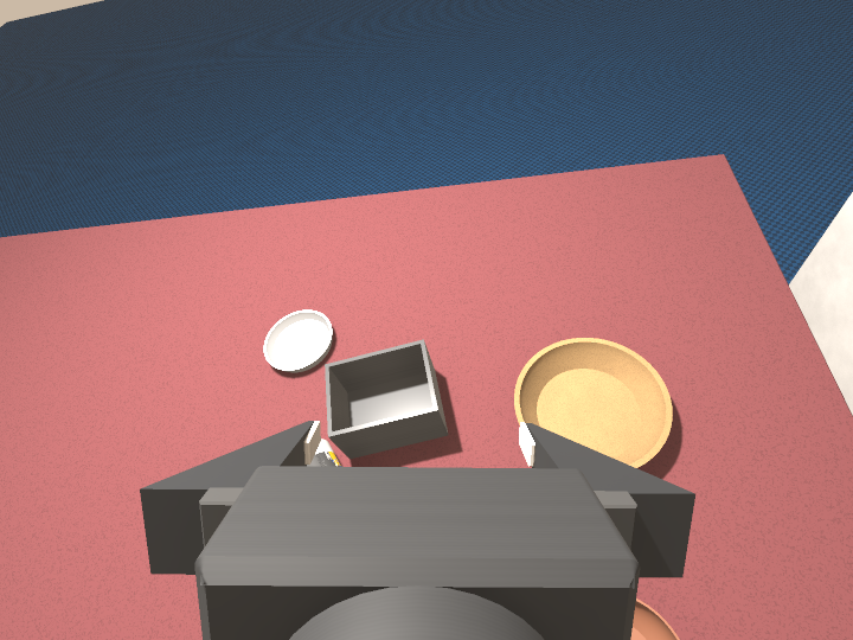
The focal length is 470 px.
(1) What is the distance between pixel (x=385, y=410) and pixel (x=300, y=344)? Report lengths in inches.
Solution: 6 inches
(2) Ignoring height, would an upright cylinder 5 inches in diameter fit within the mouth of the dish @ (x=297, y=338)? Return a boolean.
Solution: false
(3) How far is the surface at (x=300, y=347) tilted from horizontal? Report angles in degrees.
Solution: 0°
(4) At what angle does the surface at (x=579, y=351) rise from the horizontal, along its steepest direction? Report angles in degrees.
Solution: 60°
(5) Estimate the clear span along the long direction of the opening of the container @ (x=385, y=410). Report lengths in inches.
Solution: 4 inches
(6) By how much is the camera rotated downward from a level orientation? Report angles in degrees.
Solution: 53°
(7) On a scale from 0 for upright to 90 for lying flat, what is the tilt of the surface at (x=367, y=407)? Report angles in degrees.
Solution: 90°
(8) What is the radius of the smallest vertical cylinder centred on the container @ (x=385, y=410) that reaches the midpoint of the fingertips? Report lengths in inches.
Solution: 7 inches
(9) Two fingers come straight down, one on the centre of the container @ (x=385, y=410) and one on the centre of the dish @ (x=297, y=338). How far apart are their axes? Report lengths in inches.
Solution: 6 inches
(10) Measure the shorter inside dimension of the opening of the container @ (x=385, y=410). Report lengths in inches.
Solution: 3 inches
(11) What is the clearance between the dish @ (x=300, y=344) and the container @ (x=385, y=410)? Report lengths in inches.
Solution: 2 inches
